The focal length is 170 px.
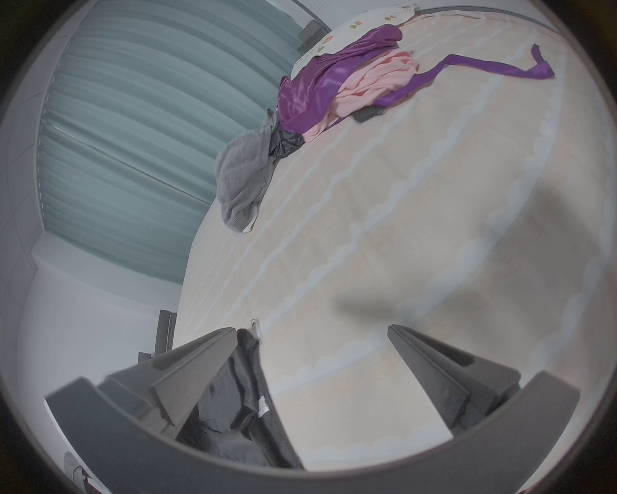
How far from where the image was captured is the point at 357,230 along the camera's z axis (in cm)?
14.6

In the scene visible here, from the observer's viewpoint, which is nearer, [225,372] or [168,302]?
[225,372]

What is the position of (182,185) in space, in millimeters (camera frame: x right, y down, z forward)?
(-1159, -570, 1254)

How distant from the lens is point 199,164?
1.19 metres

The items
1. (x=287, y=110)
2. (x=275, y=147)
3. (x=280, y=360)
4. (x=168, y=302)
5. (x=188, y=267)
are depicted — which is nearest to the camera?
(x=280, y=360)

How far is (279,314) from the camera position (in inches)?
7.24

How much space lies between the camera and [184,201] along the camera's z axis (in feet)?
4.48

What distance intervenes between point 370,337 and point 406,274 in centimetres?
5.1

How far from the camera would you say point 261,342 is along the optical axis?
0.19 meters

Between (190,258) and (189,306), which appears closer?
(189,306)

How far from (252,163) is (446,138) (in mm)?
349

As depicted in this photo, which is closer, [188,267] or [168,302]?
[188,267]

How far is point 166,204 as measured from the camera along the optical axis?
1.32m

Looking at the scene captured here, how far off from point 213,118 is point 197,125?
0.14 m

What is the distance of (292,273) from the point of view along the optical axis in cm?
19.1

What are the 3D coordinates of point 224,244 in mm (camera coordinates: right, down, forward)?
(-242, -10, 451)

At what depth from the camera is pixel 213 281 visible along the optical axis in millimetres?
424

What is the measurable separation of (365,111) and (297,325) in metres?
0.28

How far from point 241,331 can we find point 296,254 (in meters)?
0.13

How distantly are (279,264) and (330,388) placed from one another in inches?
5.92

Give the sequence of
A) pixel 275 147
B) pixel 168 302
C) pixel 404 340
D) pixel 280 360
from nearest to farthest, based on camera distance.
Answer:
pixel 404 340
pixel 280 360
pixel 275 147
pixel 168 302

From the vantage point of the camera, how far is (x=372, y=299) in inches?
4.56

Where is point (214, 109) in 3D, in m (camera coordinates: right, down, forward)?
(-0.720, -1.054, 0.934)
